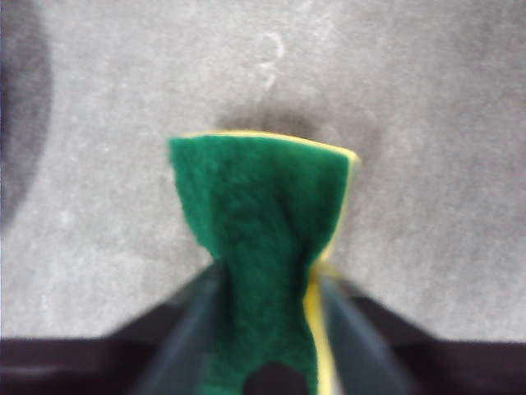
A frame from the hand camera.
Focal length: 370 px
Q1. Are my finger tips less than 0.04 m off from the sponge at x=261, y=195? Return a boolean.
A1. true

